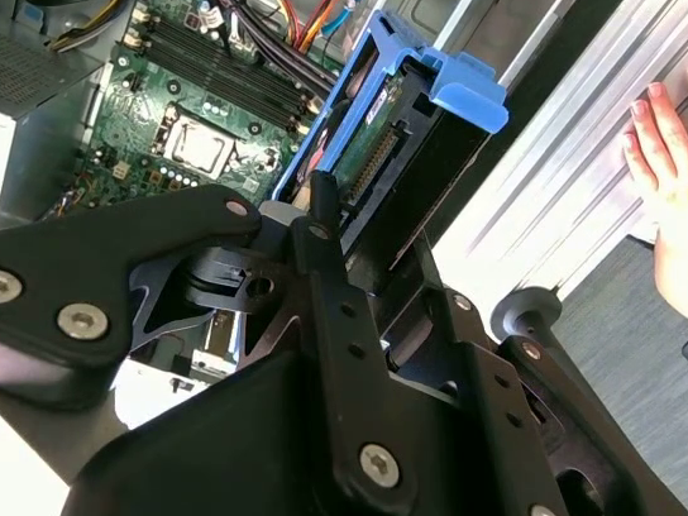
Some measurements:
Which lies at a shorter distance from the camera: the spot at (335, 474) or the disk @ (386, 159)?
the spot at (335, 474)
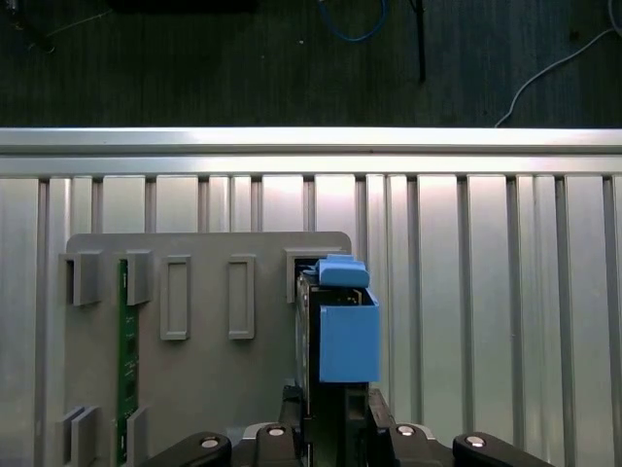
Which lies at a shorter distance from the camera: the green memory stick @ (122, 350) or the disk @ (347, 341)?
the disk
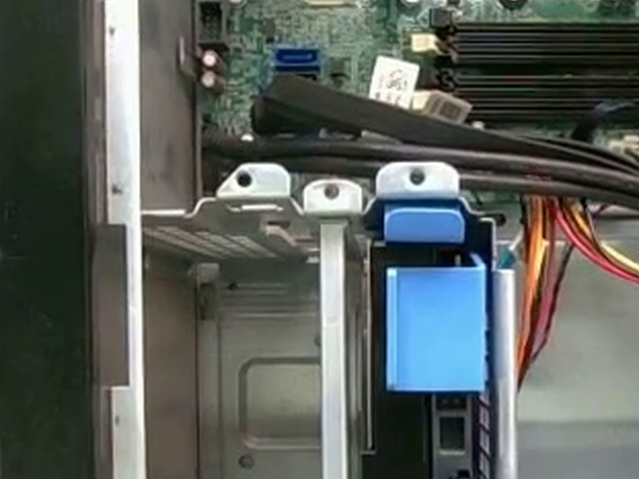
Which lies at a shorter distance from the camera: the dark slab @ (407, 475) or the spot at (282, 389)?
the dark slab @ (407, 475)
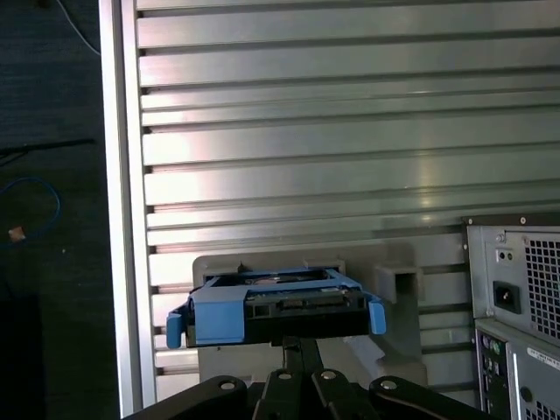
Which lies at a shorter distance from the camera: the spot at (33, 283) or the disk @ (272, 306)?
the disk @ (272, 306)
